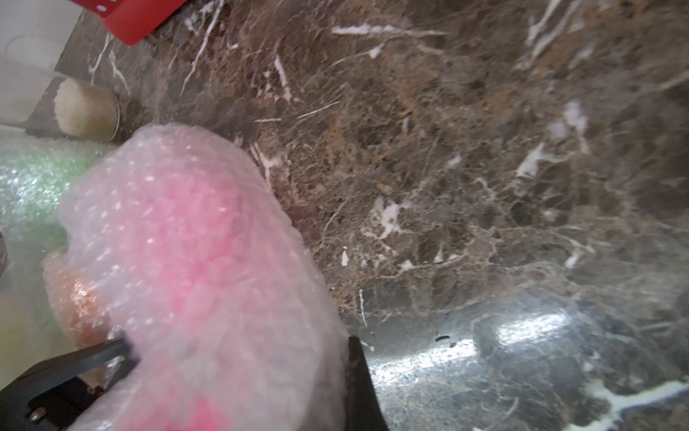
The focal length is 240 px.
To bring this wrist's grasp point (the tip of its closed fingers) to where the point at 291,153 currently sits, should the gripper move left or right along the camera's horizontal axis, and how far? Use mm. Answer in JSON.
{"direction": "left", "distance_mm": 44}

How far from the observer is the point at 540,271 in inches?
5.61

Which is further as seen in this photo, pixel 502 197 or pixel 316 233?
pixel 316 233

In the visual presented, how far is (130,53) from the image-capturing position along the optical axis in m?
0.296

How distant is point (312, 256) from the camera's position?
204 mm

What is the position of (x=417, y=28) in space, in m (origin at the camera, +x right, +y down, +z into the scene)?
(0.050, -0.117, 0.163)

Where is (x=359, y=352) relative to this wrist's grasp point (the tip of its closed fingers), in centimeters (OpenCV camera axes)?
(0.5, -0.6, -1.1)

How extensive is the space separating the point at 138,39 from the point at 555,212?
1.335 feet

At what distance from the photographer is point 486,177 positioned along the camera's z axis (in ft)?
0.495

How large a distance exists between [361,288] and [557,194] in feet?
0.443

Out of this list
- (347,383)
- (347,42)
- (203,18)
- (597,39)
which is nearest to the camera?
(347,383)

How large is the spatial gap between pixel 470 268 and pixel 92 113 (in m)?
0.431

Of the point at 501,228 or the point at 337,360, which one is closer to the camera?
the point at 337,360

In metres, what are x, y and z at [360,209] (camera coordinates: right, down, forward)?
(0.014, -0.003, 0.185)

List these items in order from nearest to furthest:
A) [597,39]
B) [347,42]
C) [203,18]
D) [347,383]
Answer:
[347,383] → [597,39] → [347,42] → [203,18]

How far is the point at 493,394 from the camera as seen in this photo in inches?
6.14

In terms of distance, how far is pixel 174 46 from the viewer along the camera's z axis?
0.263 m

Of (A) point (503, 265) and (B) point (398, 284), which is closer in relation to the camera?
(A) point (503, 265)

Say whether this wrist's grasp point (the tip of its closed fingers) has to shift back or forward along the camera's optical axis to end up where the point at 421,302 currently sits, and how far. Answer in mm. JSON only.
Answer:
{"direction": "forward", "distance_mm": 75}

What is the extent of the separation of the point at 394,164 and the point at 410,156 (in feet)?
0.040

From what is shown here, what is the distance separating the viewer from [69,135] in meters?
0.300

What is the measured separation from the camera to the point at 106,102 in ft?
0.982

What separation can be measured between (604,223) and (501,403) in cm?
11.8

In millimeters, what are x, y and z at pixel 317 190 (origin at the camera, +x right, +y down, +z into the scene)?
(-21, -18, 200)

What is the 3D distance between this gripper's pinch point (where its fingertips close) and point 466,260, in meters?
0.104

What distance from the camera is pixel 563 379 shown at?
141mm

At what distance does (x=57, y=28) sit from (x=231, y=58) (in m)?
0.391
